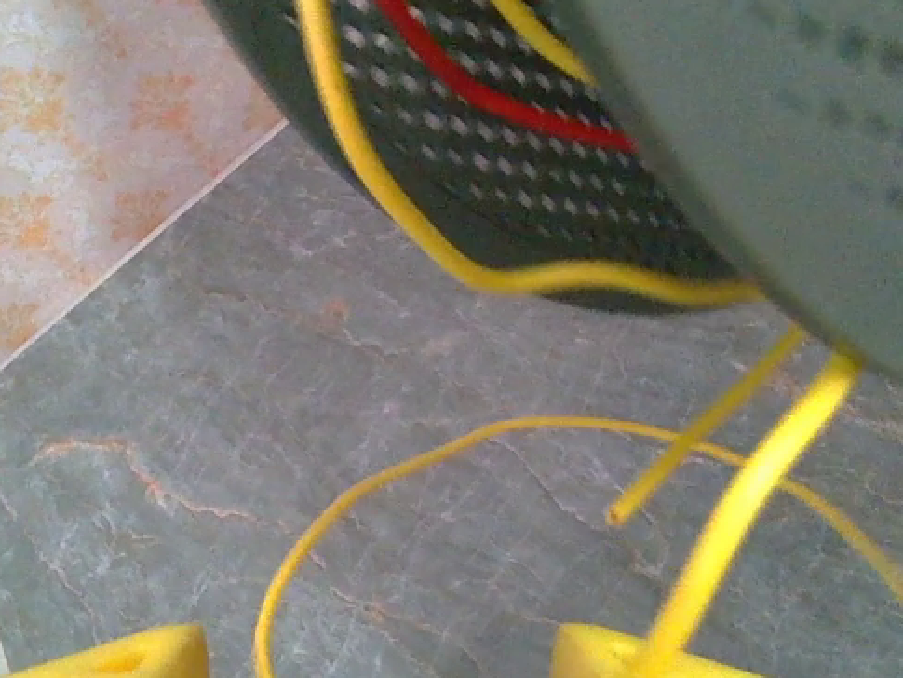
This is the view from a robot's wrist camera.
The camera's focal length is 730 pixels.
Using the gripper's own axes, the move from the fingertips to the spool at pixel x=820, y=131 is 3.4cm to the right, 6.6cm up and 1.0cm back.
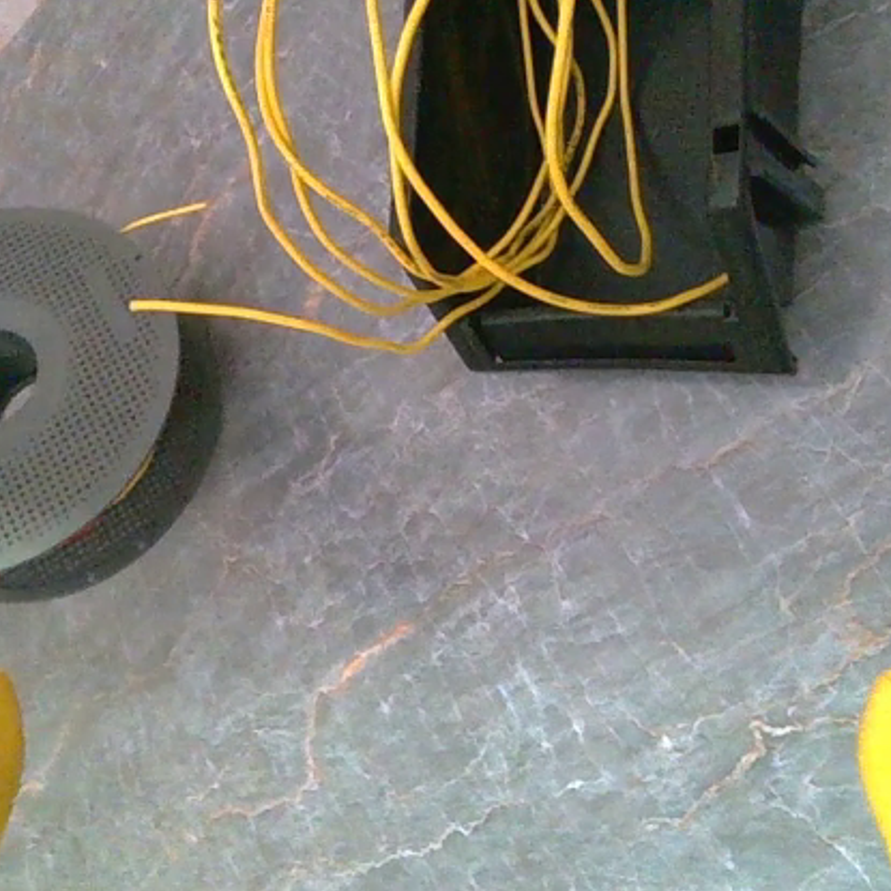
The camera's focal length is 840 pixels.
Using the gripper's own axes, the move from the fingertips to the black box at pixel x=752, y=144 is 8.2cm to the right, 3.6cm up and 15.6cm forward.
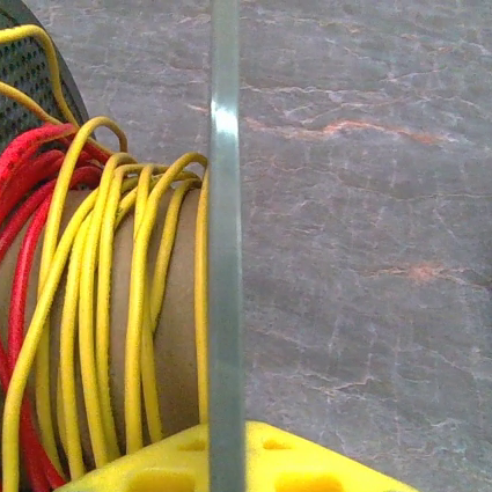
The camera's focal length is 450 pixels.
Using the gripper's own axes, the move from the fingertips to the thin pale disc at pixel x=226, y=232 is 0.1cm to the left, 5.2cm up and 1.5cm back.
